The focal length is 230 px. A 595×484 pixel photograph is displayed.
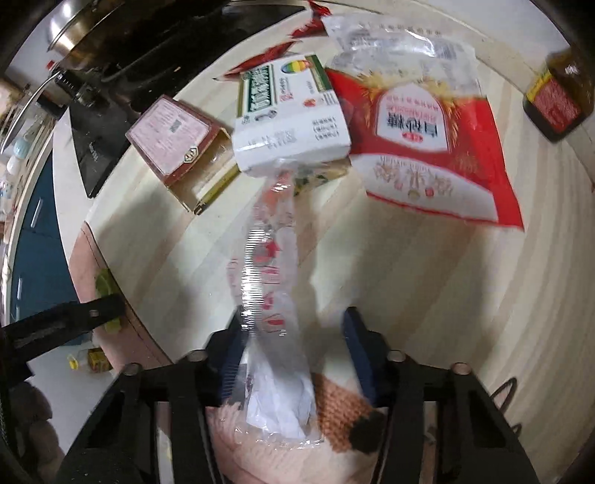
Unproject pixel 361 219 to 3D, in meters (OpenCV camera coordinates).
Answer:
(0.037, -0.019, 0.128)

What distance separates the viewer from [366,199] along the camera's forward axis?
129 mm

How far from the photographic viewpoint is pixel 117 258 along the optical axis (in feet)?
0.51

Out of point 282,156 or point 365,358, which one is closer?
point 365,358

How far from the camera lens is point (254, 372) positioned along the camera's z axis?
0.10 m

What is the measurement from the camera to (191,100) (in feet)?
0.56

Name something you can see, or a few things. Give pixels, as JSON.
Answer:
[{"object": "dark sauce jar", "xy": [558, 97]}, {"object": "crumpled clear plastic wrapper", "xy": [269, 268]}]

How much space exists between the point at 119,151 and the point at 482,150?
339 mm

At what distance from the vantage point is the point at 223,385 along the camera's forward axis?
65 mm

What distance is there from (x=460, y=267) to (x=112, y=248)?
0.891 ft

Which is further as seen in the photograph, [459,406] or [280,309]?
[280,309]

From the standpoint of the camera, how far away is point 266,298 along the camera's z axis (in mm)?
105

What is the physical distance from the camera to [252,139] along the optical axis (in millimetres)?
113

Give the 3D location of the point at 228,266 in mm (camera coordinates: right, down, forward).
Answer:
(-41, 9, 132)

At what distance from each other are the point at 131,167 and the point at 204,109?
91 mm

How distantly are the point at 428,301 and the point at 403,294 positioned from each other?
0.055 feet

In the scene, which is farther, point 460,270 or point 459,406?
point 460,270

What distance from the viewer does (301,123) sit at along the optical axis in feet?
0.35
